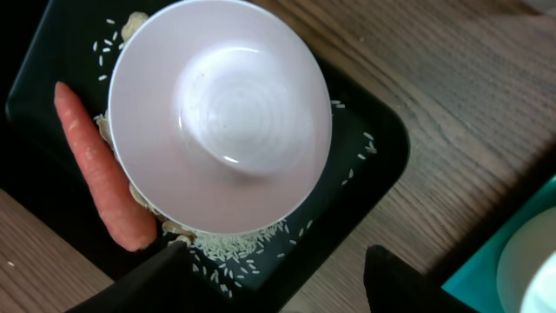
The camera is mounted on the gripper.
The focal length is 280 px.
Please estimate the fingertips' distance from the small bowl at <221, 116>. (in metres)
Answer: Something like 0.117 metres.
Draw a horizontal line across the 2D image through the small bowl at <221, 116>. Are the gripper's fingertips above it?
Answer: No.
